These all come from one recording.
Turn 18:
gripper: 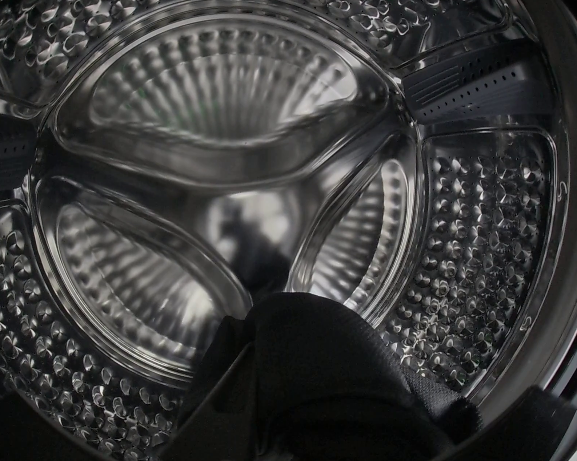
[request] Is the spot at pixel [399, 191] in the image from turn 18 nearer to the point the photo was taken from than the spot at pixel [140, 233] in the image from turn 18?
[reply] no
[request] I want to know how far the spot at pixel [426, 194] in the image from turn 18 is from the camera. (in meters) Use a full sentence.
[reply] The distance between the lens and the spot at pixel [426, 194] in the image from turn 18 is 0.250 m.
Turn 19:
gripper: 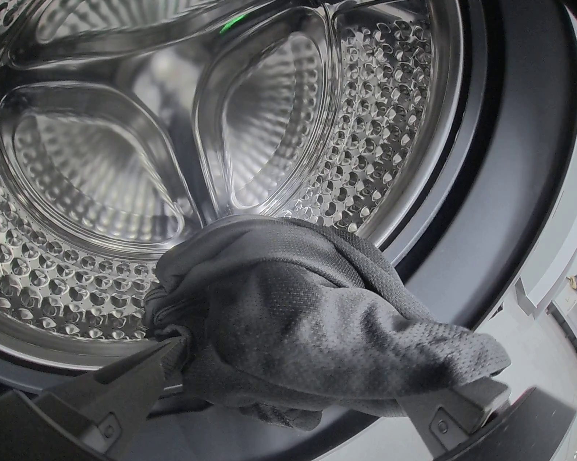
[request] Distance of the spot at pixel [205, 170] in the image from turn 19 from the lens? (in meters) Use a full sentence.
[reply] The spot at pixel [205, 170] in the image from turn 19 is at a depth of 0.238 m.
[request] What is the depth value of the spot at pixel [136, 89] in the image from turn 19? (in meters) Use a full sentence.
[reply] The spot at pixel [136, 89] in the image from turn 19 lies at roughly 0.137 m from the camera.
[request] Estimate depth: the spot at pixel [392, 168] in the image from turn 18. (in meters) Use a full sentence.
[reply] The z-distance from the camera to the spot at pixel [392, 168] in the image from turn 18 is 0.236 m.
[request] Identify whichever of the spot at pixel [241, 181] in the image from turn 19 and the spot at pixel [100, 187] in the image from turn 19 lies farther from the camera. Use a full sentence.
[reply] Of the spot at pixel [241, 181] in the image from turn 19 and the spot at pixel [100, 187] in the image from turn 19, the one farther from the camera is the spot at pixel [241, 181] in the image from turn 19.
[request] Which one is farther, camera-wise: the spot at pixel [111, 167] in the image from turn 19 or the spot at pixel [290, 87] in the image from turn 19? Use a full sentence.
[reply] Comparing the spot at pixel [290, 87] in the image from turn 19 and the spot at pixel [111, 167] in the image from turn 19, the more distant object is the spot at pixel [290, 87] in the image from turn 19.
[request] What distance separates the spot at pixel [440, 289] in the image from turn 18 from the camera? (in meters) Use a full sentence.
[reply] From the lens, the spot at pixel [440, 289] in the image from turn 18 is about 0.214 m away.
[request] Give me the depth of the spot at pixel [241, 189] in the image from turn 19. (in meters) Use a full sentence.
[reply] In camera coordinates, the spot at pixel [241, 189] in the image from turn 19 has a depth of 0.295 m.
